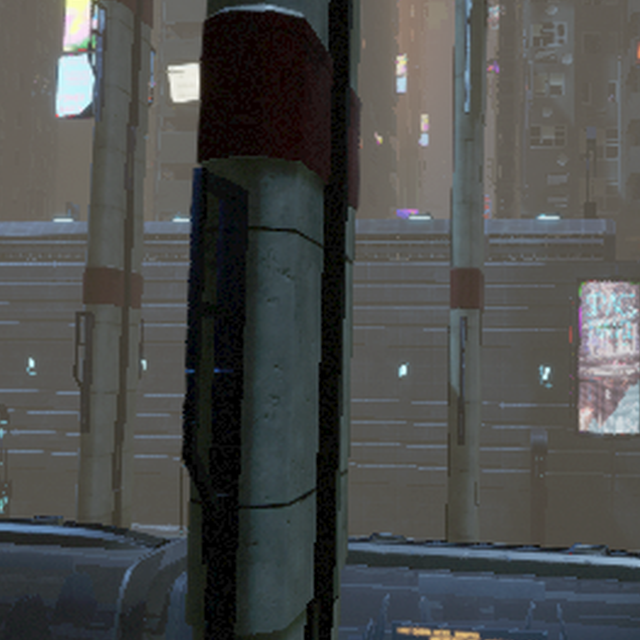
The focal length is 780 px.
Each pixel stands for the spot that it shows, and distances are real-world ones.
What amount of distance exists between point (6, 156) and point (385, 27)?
30.7m

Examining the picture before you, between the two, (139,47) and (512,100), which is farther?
(512,100)

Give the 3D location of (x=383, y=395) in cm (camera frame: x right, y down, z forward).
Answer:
(297, 331, 3424)

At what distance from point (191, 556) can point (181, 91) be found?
1868 inches

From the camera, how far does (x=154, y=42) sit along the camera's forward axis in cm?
8216

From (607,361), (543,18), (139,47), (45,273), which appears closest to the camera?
(139,47)

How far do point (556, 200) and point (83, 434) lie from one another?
2965 centimetres

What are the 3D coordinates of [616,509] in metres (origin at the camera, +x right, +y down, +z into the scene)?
(12.53, 7.94, 31.26)

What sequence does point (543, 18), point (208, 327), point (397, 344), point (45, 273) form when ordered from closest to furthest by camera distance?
point (208, 327) → point (397, 344) → point (45, 273) → point (543, 18)

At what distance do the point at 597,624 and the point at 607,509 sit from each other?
10930 millimetres

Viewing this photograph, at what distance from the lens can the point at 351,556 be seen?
1070 centimetres

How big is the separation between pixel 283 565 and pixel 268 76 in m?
3.57

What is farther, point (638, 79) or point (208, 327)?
point (638, 79)

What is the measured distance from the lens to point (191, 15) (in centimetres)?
5050

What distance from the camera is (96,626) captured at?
40.7ft

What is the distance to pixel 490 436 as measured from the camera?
3267 cm

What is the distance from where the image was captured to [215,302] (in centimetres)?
584

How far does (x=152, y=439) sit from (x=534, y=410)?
56.8 ft

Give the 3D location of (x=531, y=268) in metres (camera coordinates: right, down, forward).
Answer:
(9.23, -2.21, 32.54)

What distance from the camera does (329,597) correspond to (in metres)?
6.52

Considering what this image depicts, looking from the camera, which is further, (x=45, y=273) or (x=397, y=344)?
(x=45, y=273)

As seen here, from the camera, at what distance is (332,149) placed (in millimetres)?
6679

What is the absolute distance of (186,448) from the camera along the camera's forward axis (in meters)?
5.03
